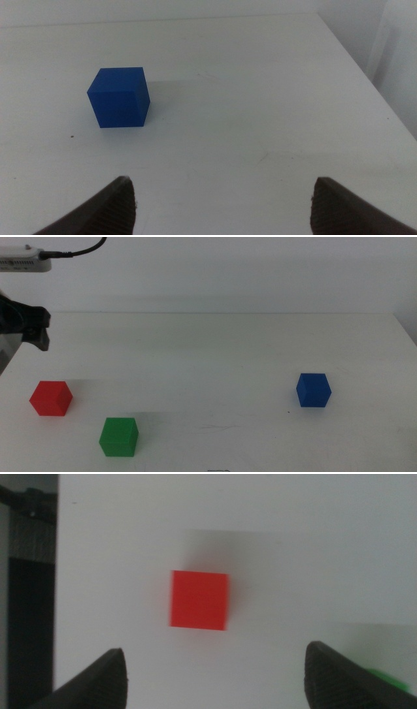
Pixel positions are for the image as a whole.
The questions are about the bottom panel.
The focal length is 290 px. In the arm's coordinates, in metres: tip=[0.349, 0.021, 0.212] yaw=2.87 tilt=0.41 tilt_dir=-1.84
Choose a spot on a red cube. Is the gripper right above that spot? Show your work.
Red cube: at (199, 600)
Going straight down, the gripper lands at: (214, 629)
Offset right in the picture: about -0.012 m
Offset up in the picture: about 0.030 m
Picture right, in the arm's axes = (cos(yaw), sin(yaw)) = (cos(2.87), sin(2.87)) = (-0.963, 0.268)
Picture up, in the arm's axes = (-sin(yaw), cos(yaw)) = (-0.268, -0.963)
Move = offset right * picture right + offset up * picture up = -0.012 * (-0.963, 0.268) + 0.030 * (-0.268, -0.963) = (0.004, -0.032) m
Target = tip + move = (0.349, 0.021) + (0.004, -0.032) = (0.353, -0.011) m
Length of the move = sqrt(0.004^2 + (-0.032)^2) = 0.032 m
Lined up (within 0.02 m)? 0.032 >= 0.02, so no
